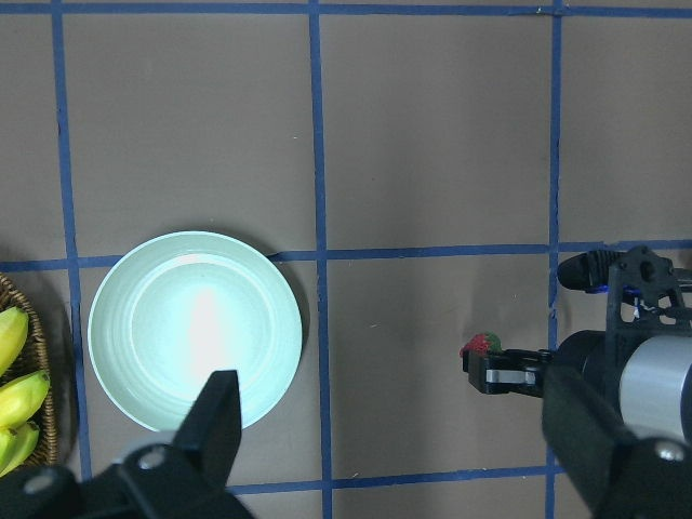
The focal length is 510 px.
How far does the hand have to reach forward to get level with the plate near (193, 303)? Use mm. Around 320 mm to go.
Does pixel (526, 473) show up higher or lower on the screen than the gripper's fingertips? Pixel (526, 473) is lower in the photo.
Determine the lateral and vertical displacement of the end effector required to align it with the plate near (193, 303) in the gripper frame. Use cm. It's 17.6 cm left and 7.4 cm down.
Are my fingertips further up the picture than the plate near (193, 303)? No.
